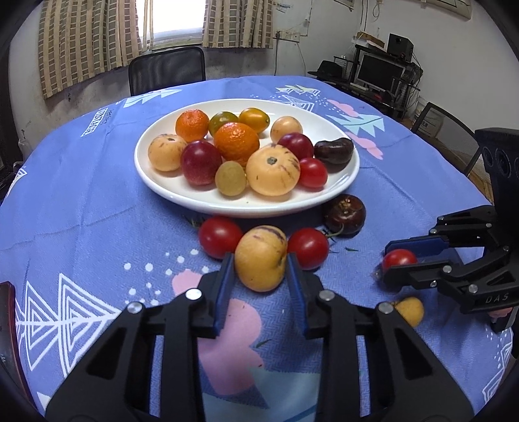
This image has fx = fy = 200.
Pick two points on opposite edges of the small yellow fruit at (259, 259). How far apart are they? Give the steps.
Actual size ~ 4.1 cm
Edges: (256, 291), (264, 225)
Size in pixels = sqrt((264 - 256)**2 + (291 - 225)**2) = 66 px
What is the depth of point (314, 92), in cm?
45.7
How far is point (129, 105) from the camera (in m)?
0.37
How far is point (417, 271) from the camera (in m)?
0.10
